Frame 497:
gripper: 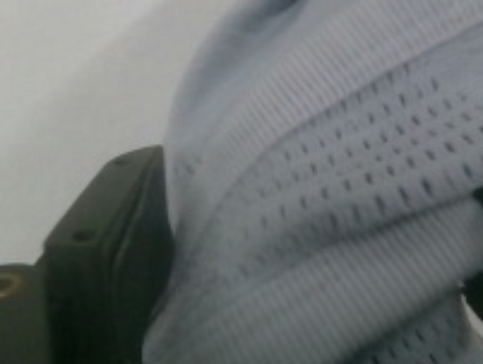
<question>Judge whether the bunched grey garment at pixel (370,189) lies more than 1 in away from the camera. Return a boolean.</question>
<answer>true</answer>
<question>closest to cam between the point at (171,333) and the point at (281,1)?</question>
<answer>The nearer one is the point at (171,333).</answer>
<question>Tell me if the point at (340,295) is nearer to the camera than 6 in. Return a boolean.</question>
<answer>true</answer>
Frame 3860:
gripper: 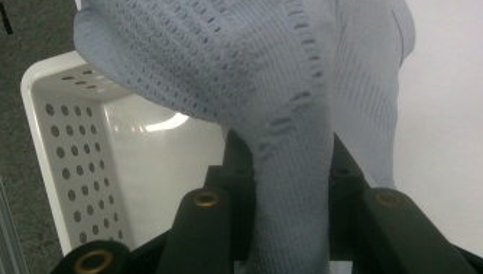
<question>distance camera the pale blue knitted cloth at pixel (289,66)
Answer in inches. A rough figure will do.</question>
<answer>Its depth is about 3 in.</answer>
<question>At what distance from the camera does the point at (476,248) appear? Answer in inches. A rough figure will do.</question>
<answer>The camera is 11 in from the point at (476,248).</answer>
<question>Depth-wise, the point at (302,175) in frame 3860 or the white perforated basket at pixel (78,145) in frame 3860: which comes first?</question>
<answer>That's the point at (302,175) in frame 3860.</answer>
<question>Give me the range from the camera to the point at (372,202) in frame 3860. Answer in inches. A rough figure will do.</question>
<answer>It's 3 in away.</answer>
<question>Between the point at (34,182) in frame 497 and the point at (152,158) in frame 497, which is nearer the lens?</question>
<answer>The point at (152,158) in frame 497 is in front.</answer>
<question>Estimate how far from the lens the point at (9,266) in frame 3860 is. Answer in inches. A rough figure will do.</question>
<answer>38 in, roughly.</answer>
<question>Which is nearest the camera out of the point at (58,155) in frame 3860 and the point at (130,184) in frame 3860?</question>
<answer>It's the point at (58,155) in frame 3860.</answer>
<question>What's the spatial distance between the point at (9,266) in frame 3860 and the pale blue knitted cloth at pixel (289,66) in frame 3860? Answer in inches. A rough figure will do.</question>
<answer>I'd say 47 in.</answer>
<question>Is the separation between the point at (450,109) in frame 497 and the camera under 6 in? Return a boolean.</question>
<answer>true</answer>
